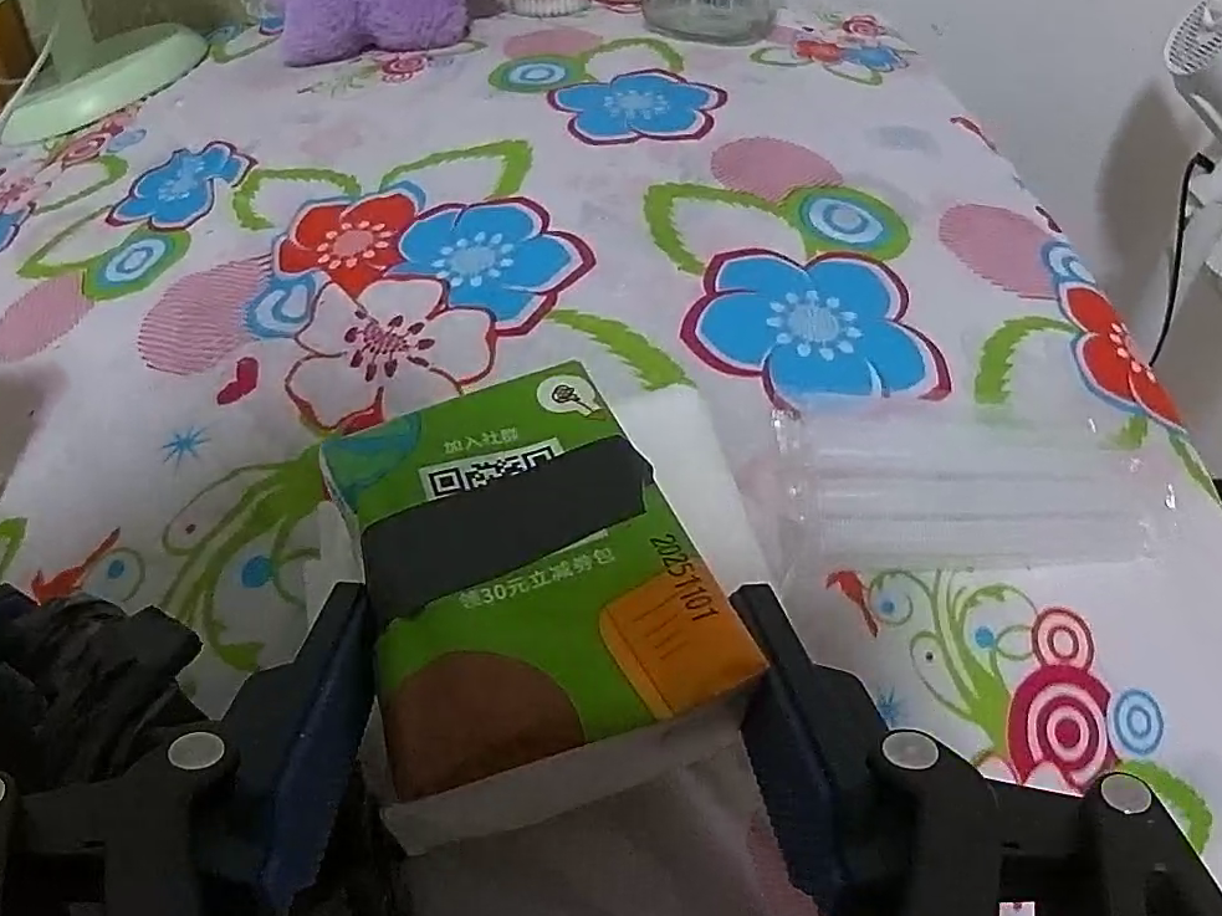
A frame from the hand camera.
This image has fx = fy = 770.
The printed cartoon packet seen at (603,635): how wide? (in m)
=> Somewhere near 0.045 m.
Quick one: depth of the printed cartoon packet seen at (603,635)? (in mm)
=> Approximately 99 mm.
